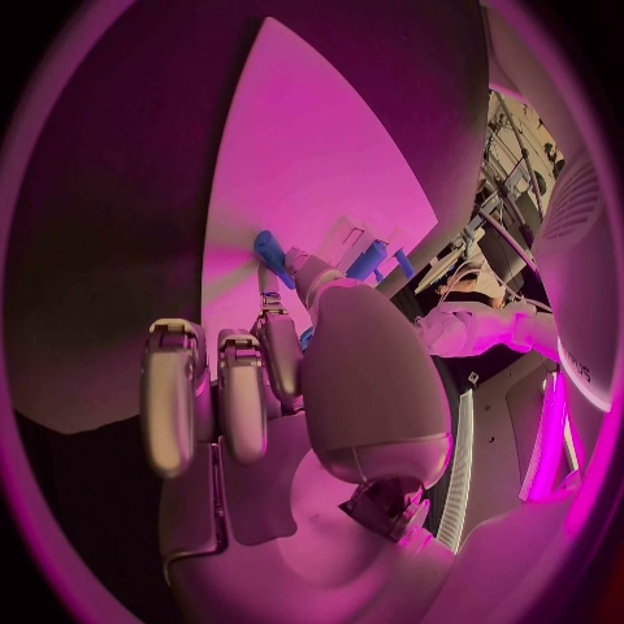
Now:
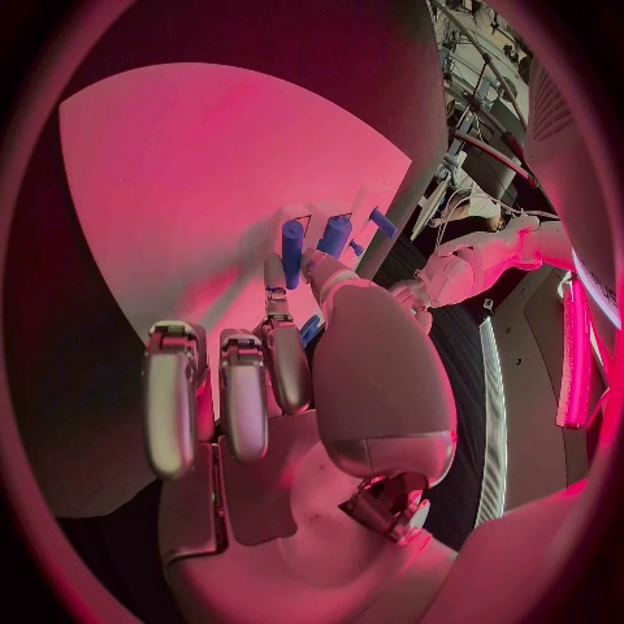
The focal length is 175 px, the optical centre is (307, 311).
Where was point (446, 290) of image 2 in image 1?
[440, 341]
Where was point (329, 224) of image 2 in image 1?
[373, 244]
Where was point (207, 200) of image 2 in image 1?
[309, 180]
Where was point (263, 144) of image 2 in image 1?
[356, 164]
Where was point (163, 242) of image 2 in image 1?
[268, 188]
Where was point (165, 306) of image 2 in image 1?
[238, 242]
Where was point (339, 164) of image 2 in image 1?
[390, 202]
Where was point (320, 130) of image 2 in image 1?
[389, 172]
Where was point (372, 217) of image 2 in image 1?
[396, 255]
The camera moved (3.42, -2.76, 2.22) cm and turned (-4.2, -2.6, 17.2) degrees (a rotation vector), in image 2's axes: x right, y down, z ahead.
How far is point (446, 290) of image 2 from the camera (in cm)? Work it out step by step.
In image 1: (440, 341)
Lens distortion: too large to triangulate
Depth ≈ 29.1 cm
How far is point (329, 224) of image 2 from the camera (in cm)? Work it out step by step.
In image 1: (373, 244)
Lens distortion: too large to triangulate
Depth ≈ 13.2 cm
